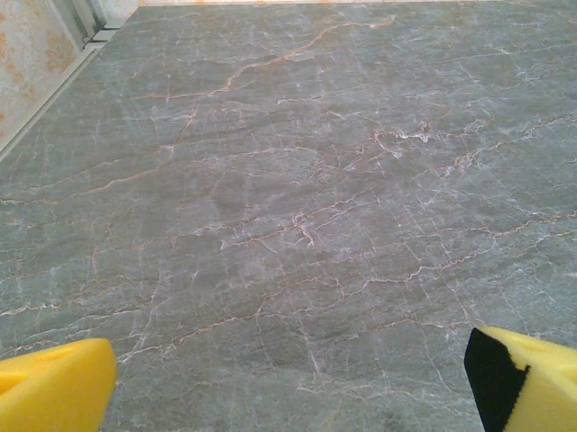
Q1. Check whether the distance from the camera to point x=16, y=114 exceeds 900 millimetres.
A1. No

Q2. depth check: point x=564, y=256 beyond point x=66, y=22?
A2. No

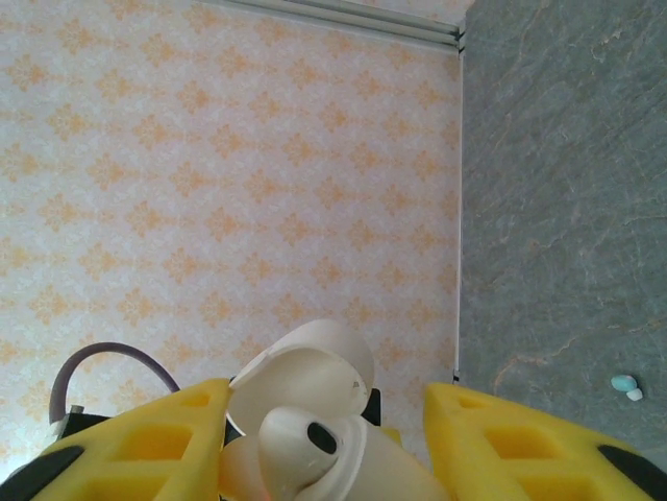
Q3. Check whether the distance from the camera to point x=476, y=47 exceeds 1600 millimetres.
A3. No

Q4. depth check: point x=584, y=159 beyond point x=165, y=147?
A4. No

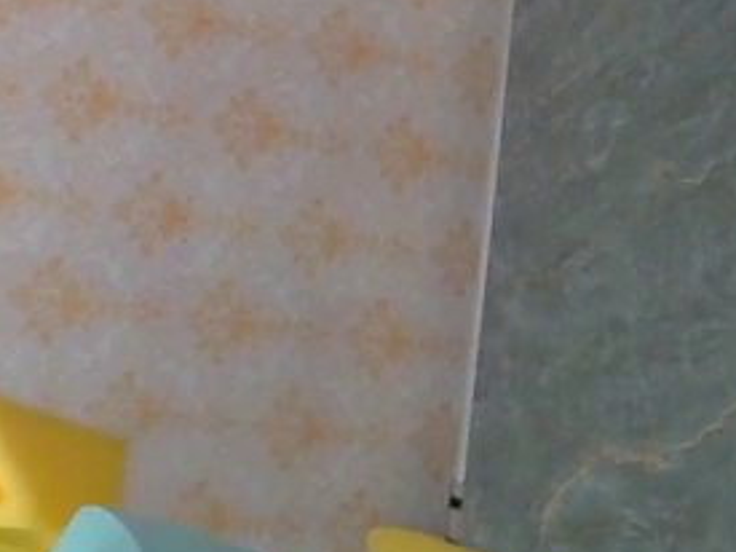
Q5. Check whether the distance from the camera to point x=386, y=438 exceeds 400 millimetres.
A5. Yes

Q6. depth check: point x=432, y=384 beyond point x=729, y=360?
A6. Yes

